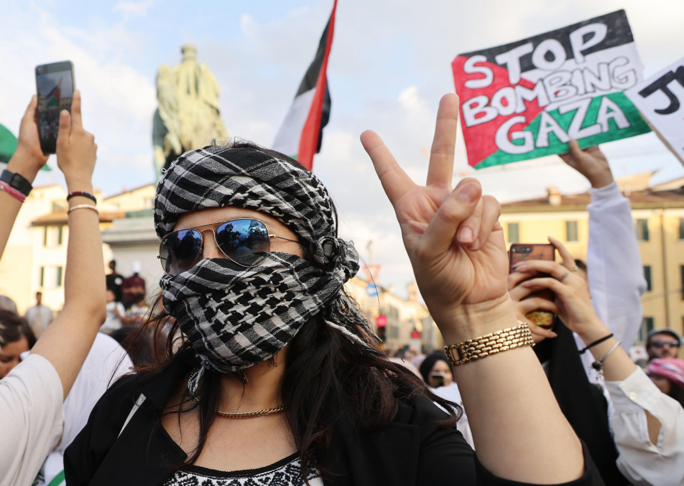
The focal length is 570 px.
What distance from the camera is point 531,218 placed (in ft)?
133

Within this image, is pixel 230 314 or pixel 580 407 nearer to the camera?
pixel 230 314

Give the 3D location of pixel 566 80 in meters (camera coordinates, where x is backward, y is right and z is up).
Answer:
(-3.43, 1.34, 0.97)

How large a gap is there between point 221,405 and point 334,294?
515 mm

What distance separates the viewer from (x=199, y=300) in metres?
1.74

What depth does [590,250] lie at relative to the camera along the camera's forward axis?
3.02 meters

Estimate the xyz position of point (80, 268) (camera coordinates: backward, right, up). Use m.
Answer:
(-1.95, -0.89, -0.09)

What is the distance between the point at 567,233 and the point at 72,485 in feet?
137

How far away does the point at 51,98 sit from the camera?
2.24m

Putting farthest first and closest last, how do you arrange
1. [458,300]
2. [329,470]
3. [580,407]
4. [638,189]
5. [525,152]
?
1. [638,189]
2. [525,152]
3. [580,407]
4. [329,470]
5. [458,300]

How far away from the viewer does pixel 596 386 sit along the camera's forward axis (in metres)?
2.62

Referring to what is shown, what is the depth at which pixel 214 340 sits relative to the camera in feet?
5.56

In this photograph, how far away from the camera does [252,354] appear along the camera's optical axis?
5.60ft

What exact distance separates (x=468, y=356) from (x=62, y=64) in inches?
80.0

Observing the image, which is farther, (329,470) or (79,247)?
(79,247)

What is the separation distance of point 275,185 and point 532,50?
244 cm

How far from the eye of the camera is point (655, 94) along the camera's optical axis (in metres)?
2.96

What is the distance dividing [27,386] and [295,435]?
2.66 ft

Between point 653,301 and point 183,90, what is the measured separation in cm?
3669

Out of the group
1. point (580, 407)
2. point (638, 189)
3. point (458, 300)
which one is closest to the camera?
point (458, 300)

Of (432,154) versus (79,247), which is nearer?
(432,154)

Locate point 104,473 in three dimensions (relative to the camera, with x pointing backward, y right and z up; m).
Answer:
(-1.65, -0.68, -0.66)

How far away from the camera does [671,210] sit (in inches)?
1539
